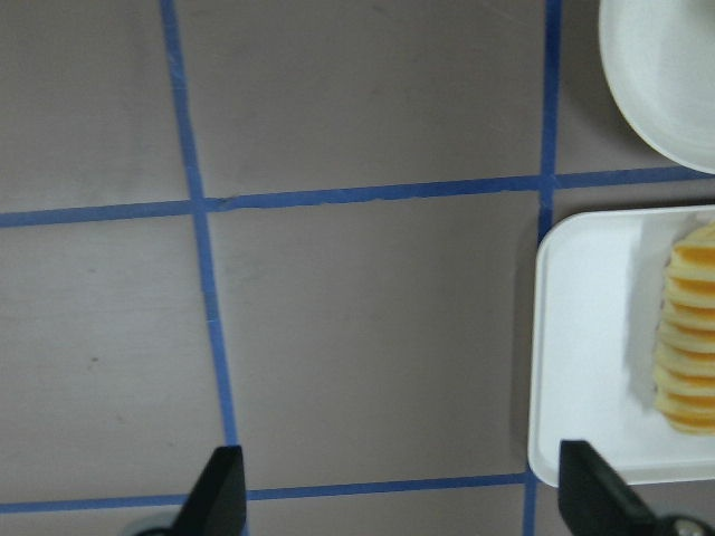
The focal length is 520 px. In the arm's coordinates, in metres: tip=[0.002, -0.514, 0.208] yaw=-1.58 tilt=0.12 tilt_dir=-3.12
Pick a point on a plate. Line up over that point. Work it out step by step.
Plate: pixel (601, 261)
Going straight down, the gripper lands at: (375, 278)
Gap right in the image ~ 0.161 m
Gap up in the image ~ 0.009 m
Image right, in the arm's axes = (cos(yaw), sin(yaw)) = (cos(-1.58), sin(-1.58)) = (-0.009, -1.000)
Image up, in the arm's axes = (-sin(yaw), cos(yaw)) = (1.000, -0.009)
Move = gap right * image right + gap up * image up = 0.161 * (-0.009, -1.000) + 0.009 * (1.000, -0.009) = (0.008, -0.161) m
Goal = tip + move = (0.002, -0.514) + (0.008, -0.161) = (0.010, -0.675) m
Distance to move = sqrt(0.008**2 + (-0.161)**2) = 0.161 m
Already lined up (within 0.02 m)? 0.161 >= 0.02, so no
